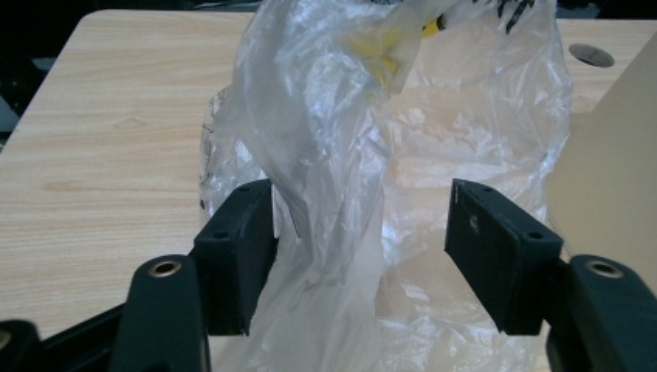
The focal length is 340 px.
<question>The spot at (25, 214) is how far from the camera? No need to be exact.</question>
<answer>20 centimetres</answer>
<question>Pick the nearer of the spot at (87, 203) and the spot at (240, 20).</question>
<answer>The spot at (87, 203)</answer>
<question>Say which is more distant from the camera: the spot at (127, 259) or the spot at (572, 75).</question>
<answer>The spot at (572, 75)</answer>
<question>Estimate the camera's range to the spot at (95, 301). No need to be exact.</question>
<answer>17 centimetres</answer>
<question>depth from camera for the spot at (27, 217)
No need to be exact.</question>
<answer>20 centimetres</answer>
